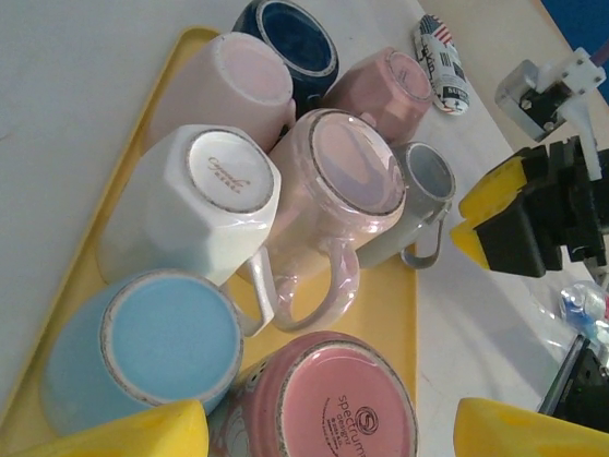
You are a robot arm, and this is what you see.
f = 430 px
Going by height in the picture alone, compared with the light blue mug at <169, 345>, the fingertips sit lower.
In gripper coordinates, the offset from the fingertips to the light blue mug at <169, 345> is 0.063 m to the left, 0.031 m down and 0.068 m forward.
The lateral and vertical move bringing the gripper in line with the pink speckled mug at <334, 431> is 0.003 m to the right and 0.071 m down.
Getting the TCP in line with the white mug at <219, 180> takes 0.052 m to the left and 0.018 m up.
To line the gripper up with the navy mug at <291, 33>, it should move 0.028 m to the left and 0.088 m up.
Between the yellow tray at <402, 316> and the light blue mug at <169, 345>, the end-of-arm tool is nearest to the light blue mug.
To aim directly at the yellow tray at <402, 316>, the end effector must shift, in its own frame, down.
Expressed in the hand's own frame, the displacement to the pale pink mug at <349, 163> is 0.012 m to the right, 0.014 m up and 0.184 m forward.
